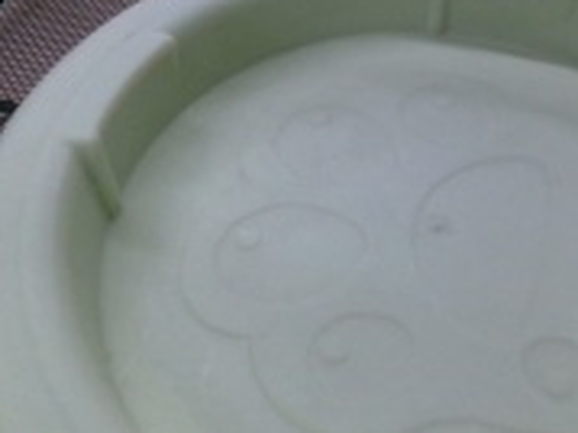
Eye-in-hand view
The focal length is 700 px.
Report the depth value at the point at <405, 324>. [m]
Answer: 0.073 metres
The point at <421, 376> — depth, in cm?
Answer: 6.9 centimetres
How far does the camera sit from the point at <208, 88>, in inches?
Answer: 3.7 inches
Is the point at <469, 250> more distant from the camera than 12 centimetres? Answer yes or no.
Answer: No
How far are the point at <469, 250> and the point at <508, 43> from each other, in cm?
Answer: 3.8 centimetres
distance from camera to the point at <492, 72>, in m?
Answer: 0.096 metres
